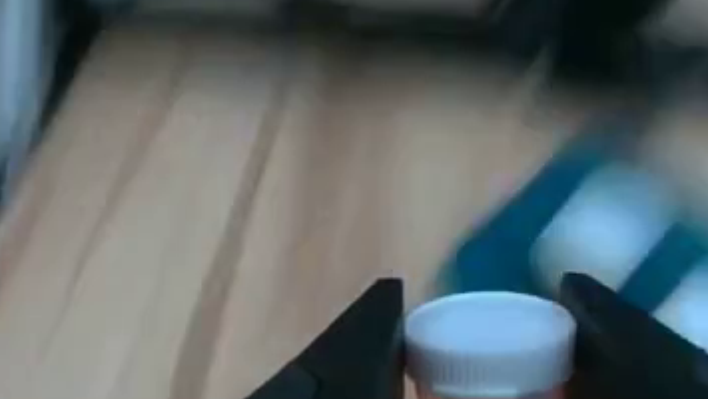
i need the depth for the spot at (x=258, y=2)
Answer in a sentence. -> The camera sees the spot at (x=258, y=2) at a depth of 18.2 inches.
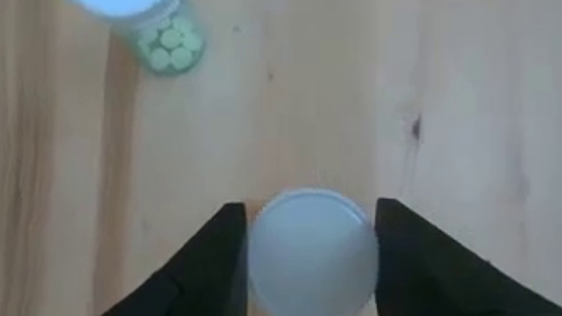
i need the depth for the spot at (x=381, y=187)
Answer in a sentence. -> The camera sees the spot at (x=381, y=187) at a depth of 6.7 inches.
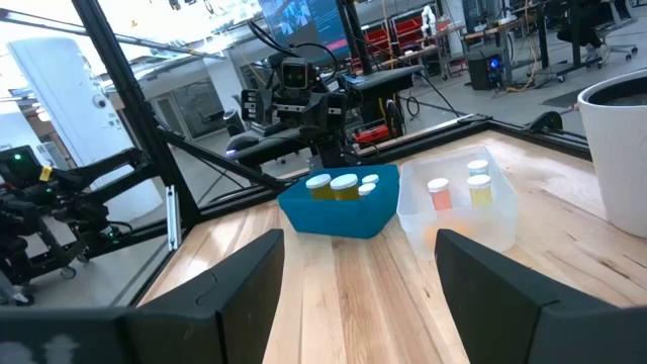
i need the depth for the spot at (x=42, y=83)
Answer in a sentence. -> The camera sees the spot at (x=42, y=83) at a depth of 109.3 inches.
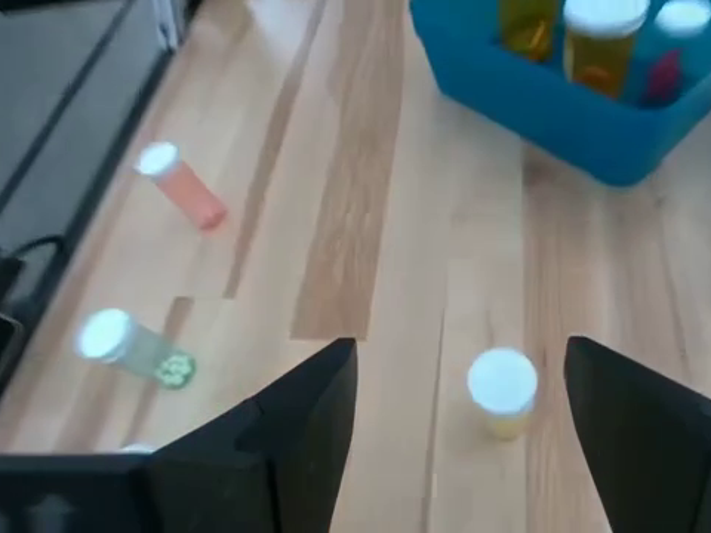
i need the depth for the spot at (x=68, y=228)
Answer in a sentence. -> The camera sees the spot at (x=68, y=228) at a depth of 15.6 inches.
